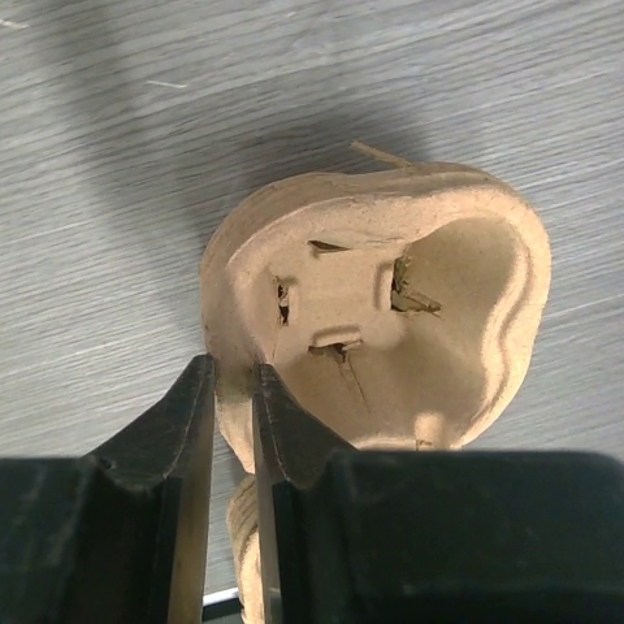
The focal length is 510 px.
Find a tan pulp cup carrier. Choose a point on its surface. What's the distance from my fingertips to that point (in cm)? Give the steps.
Where the fingertips would meet: at (231, 373), depth ~ 14.9 cm
Tan pulp cup carrier: at (388, 289), depth ~ 18.7 cm
Forward = object depth - fingertip depth = 18.7 - 14.9 = 3.8 cm
Right of the fingertips ~ 5.7 cm
Down from the fingertips ~ -2.6 cm
Distance = sqrt(forward**2 + right**2 + down**2) = sqrt(3.8**2 + 5.7**2 + (-2.6)**2) = 7.3 cm
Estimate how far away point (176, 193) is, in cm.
18.1
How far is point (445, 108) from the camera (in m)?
0.179
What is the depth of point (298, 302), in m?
0.187
